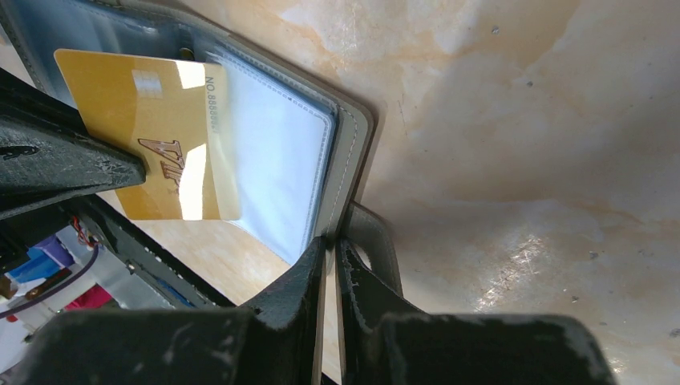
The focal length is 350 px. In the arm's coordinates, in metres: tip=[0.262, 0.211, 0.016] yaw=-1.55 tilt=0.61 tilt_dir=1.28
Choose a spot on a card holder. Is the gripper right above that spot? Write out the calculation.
Card holder: at (353, 152)
Where the gripper would land: (335, 238)
Offset right in the image ≈ 0.011 m
Offset up in the image ≈ 0.051 m
Image right, in the arm's axes = (cos(yaw), sin(yaw)) = (cos(-1.55), sin(-1.55)) = (0.021, -1.000)
Image up, in the arm's axes = (-sin(yaw), cos(yaw)) = (1.000, 0.021)
Move = offset right × image right + offset up × image up = 0.011 × (0.021, -1.000) + 0.051 × (1.000, 0.021) = (0.051, -0.010) m
Goal = tip + move = (0.262, 0.211) + (0.051, -0.010) = (0.313, 0.201) m
Distance to move = √(0.051² + (-0.010)²) = 0.052 m
Lined up (within 0.02 m)? 0.052 ≥ 0.02, so no
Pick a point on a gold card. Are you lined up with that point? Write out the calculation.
Gold card: at (160, 136)
Where the gripper would land: (335, 238)
Offset right in the image ≈ -0.066 m
Offset up in the image ≈ 0.040 m
Image right, in the arm's axes = (cos(yaw), sin(yaw)) = (cos(-1.55), sin(-1.55)) = (0.021, -1.000)
Image up, in the arm's axes = (-sin(yaw), cos(yaw)) = (1.000, 0.021)
Move = offset right × image right + offset up × image up = -0.066 × (0.021, -1.000) + 0.040 × (1.000, 0.021) = (0.039, 0.067) m
Goal = tip + move = (0.262, 0.211) + (0.039, 0.067) = (0.301, 0.278) m
Distance to move = √(0.039² + 0.067²) = 0.078 m
Lined up (within 0.02 m)? 0.078 ≥ 0.02, so no
